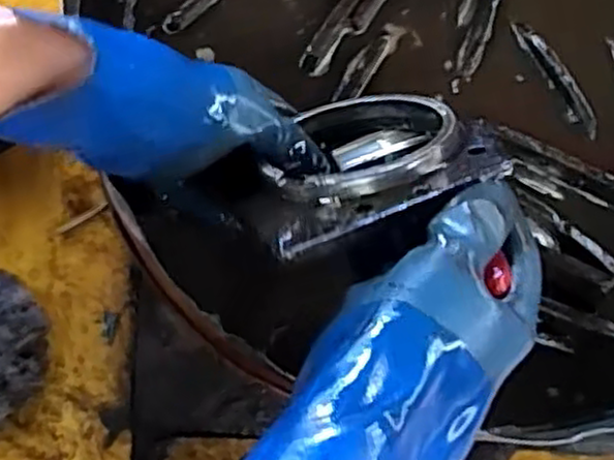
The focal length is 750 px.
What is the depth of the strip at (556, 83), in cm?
57.8
